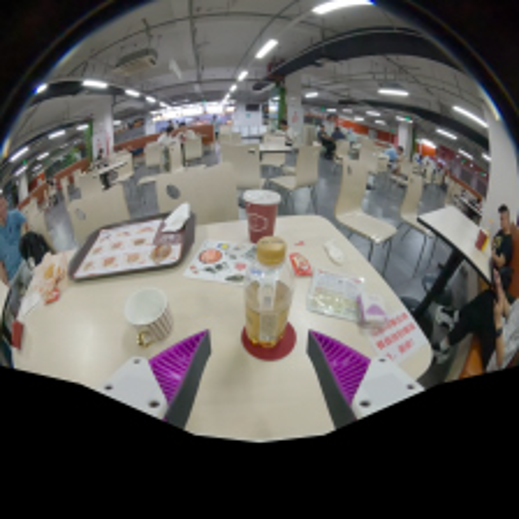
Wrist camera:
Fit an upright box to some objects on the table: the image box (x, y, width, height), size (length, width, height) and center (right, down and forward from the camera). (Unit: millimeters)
- white striped mug: [125, 287, 49, 58]; [88, 83, 57]; [-185, 100, 300] mm

